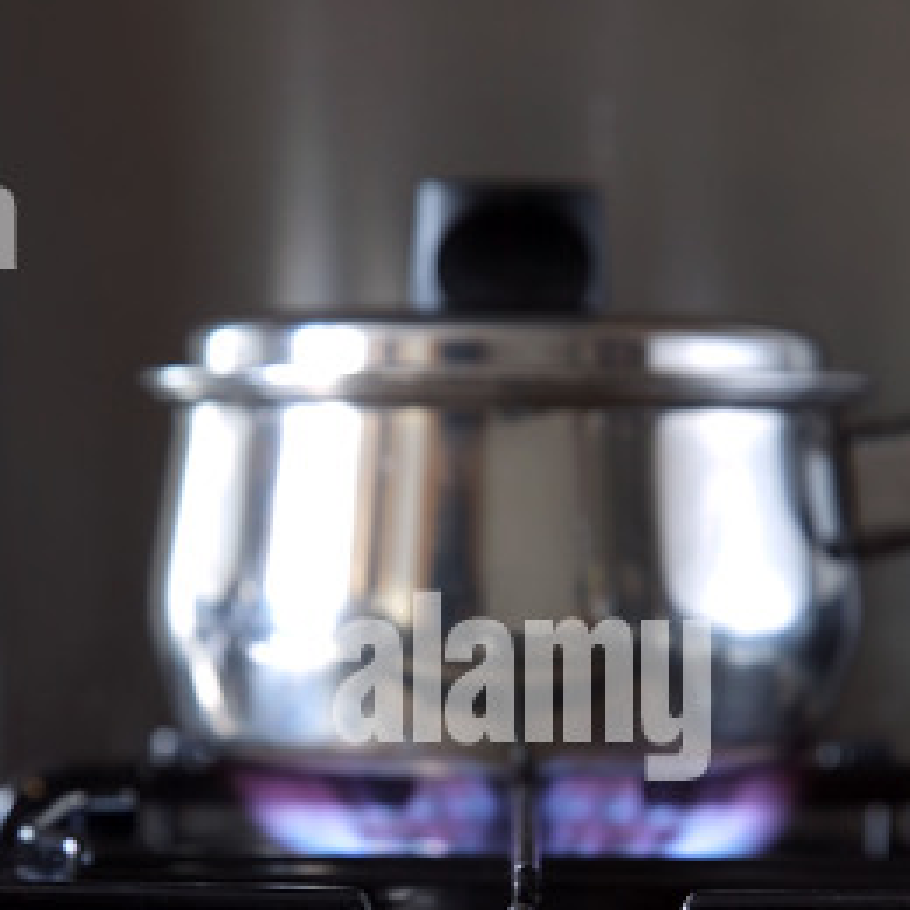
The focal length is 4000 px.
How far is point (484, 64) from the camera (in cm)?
112.1
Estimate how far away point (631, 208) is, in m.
1.124
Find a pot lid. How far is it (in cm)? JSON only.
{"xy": [505, 365], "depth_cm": 99.3}
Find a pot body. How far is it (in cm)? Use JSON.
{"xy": [491, 551], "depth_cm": 99.5}
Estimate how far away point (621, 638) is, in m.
0.990
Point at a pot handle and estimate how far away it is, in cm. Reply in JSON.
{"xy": [505, 250], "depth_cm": 102.3}
